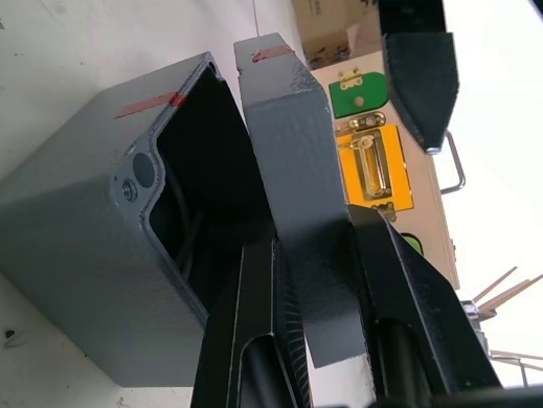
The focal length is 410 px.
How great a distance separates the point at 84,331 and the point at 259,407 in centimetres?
5.6

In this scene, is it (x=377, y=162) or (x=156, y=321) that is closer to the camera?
(x=156, y=321)

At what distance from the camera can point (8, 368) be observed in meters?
0.086

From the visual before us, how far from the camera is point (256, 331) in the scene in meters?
0.067

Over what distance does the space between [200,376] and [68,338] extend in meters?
0.056

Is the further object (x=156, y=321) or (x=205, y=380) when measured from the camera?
(x=156, y=321)

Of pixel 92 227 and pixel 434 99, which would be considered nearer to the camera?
pixel 92 227

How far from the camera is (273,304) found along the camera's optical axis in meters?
0.072

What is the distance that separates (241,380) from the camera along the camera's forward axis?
0.201 feet

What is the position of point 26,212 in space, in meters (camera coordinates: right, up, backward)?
(-0.046, -0.002, -0.076)

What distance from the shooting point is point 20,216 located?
7.7 cm

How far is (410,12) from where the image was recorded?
0.178 m

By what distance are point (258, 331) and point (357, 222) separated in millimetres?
32

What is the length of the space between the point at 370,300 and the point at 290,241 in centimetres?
2.6

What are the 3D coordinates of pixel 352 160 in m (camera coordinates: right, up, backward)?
(0.093, 0.050, -0.476)

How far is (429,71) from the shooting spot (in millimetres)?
170

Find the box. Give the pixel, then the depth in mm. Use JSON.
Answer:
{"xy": [88, 263], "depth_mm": 83}

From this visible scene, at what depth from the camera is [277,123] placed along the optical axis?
7.7cm
